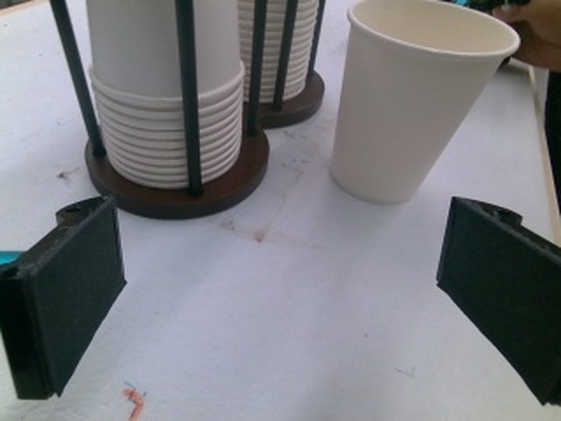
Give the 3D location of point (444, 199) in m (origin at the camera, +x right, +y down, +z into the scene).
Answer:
(0.097, -0.007, 0.237)

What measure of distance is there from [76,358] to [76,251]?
22 millimetres

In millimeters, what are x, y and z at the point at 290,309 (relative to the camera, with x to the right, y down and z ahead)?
(4, 43, 166)

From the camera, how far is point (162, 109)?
163mm

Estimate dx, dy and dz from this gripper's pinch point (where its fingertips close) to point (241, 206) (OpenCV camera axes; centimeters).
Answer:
(-2.1, -1.0, 9.5)

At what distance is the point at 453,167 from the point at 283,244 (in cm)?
14.0

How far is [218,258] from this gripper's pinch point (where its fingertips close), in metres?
0.07

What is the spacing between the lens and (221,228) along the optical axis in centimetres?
19.5

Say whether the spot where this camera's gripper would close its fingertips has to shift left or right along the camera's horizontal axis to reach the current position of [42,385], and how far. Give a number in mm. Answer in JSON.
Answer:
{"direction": "left", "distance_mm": 42}

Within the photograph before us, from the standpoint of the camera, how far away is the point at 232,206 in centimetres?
20.6

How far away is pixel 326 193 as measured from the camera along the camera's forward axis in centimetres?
22.6

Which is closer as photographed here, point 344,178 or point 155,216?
point 155,216

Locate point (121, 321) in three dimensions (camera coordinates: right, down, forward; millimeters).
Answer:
(-65, 45, 150)

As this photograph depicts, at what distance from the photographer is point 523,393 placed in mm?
155

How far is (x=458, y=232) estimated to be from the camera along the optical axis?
9.8 cm

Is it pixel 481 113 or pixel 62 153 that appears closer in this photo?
pixel 62 153

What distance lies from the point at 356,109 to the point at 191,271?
0.369 ft

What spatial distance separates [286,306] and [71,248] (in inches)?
4.32

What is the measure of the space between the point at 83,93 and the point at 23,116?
0.10 meters

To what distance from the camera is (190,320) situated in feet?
0.51

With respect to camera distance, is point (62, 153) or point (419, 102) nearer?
point (419, 102)

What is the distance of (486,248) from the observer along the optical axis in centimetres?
8.9

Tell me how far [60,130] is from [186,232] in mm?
127

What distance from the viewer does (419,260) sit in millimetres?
198

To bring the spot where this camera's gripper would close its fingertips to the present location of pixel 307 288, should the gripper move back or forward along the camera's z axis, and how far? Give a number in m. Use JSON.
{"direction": "forward", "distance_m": 0.062}

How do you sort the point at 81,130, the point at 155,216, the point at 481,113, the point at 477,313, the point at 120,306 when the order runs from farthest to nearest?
the point at 481,113
the point at 81,130
the point at 155,216
the point at 120,306
the point at 477,313

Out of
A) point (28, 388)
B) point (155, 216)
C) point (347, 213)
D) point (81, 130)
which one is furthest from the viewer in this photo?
point (81, 130)
